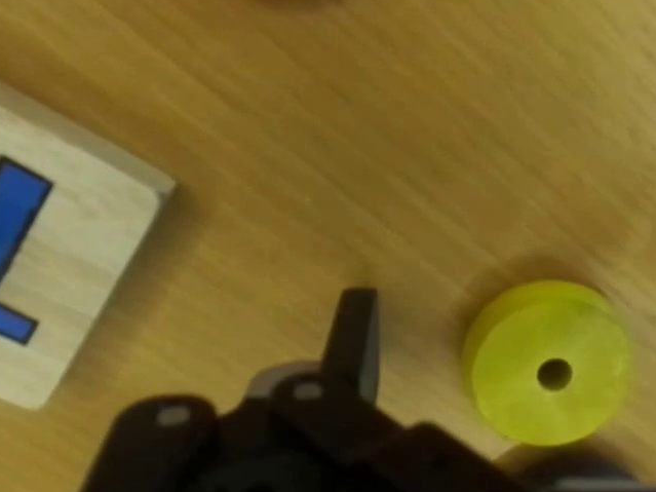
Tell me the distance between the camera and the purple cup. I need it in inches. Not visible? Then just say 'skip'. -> skip
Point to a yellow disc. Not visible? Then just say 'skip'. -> (x=544, y=345)
